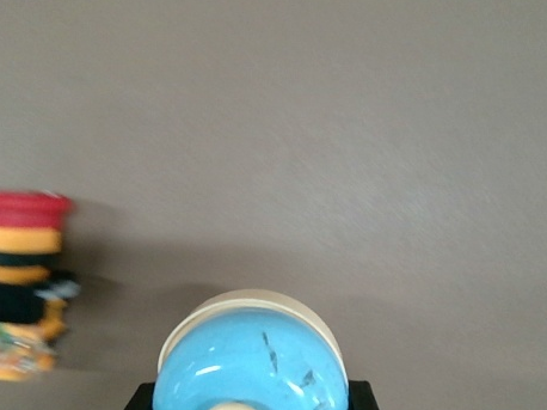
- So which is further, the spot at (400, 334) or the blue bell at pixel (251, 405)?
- the spot at (400, 334)
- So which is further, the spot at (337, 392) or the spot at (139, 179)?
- the spot at (139, 179)
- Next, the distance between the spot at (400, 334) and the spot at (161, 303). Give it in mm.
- 115 millimeters
